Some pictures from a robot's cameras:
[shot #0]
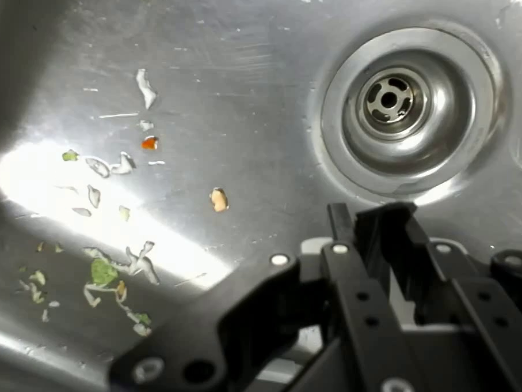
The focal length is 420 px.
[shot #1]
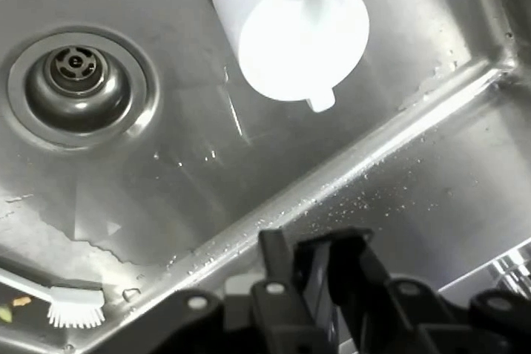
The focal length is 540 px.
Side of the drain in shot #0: right.
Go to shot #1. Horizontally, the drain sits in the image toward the left.
